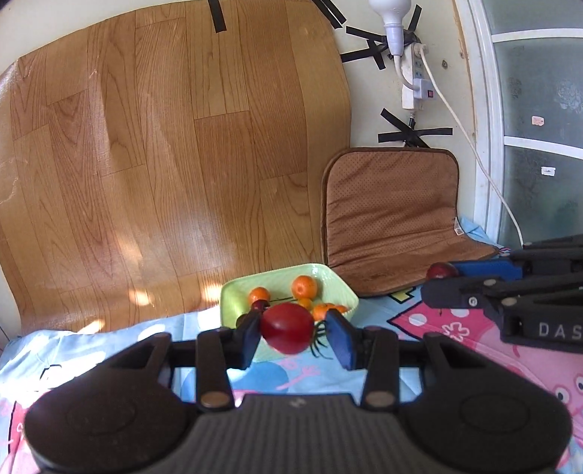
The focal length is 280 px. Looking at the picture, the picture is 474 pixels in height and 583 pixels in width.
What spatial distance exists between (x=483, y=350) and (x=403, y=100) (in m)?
0.481

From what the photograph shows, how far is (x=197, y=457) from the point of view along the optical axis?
1.46 inches

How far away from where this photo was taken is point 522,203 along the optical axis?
0.528 metres

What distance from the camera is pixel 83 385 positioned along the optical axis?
0.051 m

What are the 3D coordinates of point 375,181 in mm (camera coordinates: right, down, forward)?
(162, -108, 521)

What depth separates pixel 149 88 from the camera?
0.362m

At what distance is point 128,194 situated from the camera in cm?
40.6

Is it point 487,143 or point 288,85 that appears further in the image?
point 487,143

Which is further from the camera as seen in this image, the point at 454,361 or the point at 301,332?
the point at 301,332

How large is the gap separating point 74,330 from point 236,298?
344 millimetres

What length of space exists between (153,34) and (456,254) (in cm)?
70.4

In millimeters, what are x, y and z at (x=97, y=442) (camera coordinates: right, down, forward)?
(-41, 41, 35)

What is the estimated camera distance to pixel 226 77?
0.394 meters

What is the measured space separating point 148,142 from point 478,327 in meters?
0.564

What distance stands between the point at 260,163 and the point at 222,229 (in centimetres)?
13.3

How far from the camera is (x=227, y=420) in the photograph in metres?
0.048

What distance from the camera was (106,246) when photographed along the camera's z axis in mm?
424

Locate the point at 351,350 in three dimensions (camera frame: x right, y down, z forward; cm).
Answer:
(2.4, 4.6, 10.5)

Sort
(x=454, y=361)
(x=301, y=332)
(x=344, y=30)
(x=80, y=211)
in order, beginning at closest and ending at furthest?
(x=454, y=361) → (x=301, y=332) → (x=80, y=211) → (x=344, y=30)

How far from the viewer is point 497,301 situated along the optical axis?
10.4cm

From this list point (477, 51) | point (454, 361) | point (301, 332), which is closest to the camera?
point (454, 361)

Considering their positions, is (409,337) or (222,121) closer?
(409,337)

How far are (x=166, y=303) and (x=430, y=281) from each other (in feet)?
1.500
